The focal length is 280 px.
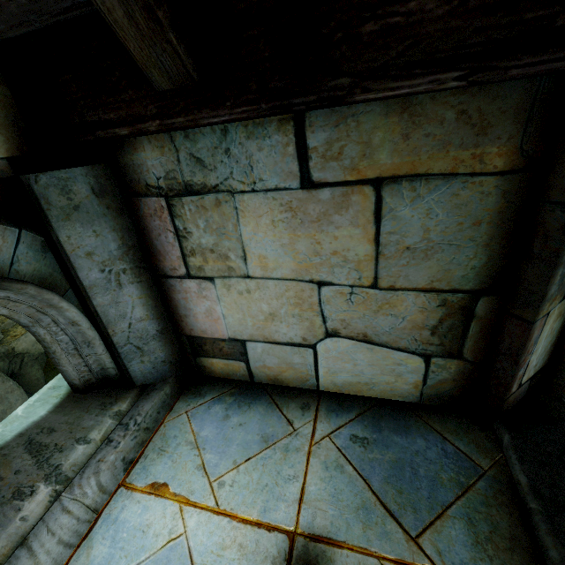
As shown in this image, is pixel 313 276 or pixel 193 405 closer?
pixel 313 276

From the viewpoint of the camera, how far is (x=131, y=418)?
1544mm

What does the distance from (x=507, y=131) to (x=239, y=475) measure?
1751 millimetres

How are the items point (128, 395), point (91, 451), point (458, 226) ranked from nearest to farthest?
point (458, 226), point (91, 451), point (128, 395)

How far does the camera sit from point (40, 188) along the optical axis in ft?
3.80

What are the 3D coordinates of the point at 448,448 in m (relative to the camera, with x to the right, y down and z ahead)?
(0.79, 0.79, 1.35)

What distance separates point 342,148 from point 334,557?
153 centimetres

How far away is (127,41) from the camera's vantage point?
2.90 feet

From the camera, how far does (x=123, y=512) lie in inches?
50.4

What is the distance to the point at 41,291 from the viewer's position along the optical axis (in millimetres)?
1268

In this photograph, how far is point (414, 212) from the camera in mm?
1100

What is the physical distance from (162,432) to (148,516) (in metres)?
0.41

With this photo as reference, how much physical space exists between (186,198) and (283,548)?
1520 mm

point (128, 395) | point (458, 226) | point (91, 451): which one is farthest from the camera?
point (128, 395)

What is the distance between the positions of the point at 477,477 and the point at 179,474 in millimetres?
1372

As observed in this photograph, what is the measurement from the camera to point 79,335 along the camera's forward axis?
1526 millimetres

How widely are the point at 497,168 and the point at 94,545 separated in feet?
7.04

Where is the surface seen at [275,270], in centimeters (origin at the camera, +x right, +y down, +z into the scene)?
(-3, -6, 139)

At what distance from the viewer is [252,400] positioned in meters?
1.73

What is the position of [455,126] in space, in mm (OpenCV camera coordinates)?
(576, -517, 938)

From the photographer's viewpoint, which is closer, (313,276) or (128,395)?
(313,276)

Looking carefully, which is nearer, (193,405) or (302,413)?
(302,413)

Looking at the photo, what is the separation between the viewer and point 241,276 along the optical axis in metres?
1.47
